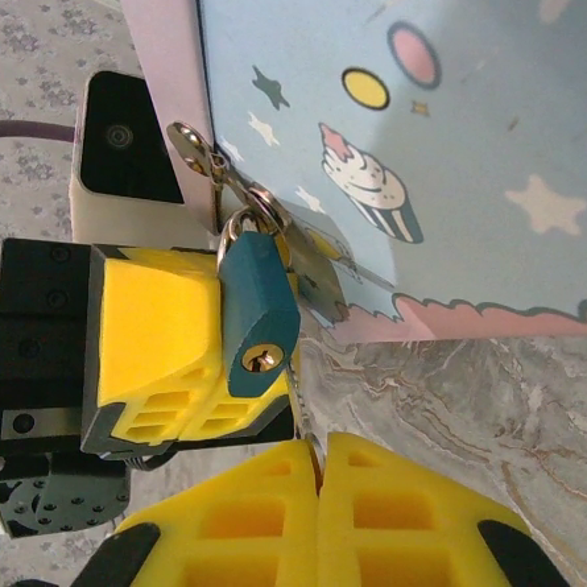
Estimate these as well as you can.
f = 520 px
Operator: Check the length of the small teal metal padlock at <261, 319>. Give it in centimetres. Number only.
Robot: 3.9
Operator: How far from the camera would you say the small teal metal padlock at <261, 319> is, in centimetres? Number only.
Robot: 9.2
